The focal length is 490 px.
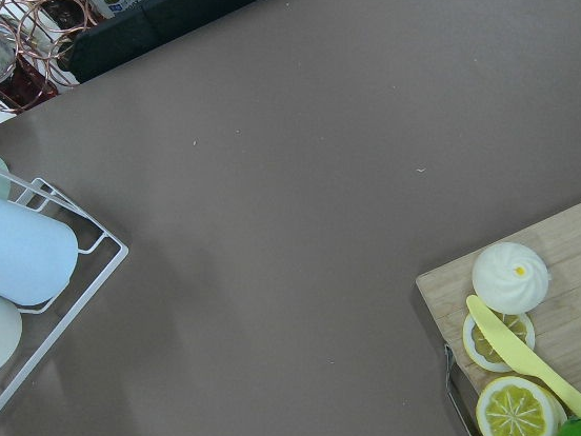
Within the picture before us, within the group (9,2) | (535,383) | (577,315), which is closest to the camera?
(535,383)

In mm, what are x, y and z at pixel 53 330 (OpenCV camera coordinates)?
(-233, 110, 483)

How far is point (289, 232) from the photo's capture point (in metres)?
0.476

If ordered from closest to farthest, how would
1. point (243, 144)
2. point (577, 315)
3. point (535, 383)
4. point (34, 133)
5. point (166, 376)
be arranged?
point (535, 383) < point (577, 315) < point (166, 376) < point (243, 144) < point (34, 133)

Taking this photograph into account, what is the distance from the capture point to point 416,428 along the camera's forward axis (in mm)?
408

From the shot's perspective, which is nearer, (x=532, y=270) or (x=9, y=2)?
(x=532, y=270)

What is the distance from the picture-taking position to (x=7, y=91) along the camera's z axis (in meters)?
0.596

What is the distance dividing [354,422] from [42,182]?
401mm

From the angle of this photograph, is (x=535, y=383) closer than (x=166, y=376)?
Yes

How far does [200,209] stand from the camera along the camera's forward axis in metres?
0.497

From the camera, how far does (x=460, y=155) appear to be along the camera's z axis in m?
0.472

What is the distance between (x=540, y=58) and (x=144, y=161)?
0.417 meters

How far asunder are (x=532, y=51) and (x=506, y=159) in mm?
122

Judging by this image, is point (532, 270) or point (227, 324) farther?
point (227, 324)

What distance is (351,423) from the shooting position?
0.417 m

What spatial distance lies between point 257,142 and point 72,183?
203mm

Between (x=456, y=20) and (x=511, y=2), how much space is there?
0.195 ft

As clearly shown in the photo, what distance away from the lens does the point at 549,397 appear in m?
0.373

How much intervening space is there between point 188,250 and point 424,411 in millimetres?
264

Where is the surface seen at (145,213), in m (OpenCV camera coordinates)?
(-0.148, -0.005, 0.504)

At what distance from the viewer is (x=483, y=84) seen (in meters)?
0.489

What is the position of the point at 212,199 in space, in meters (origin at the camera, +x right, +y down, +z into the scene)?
(-0.079, -0.019, 0.498)

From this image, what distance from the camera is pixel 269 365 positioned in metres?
0.442
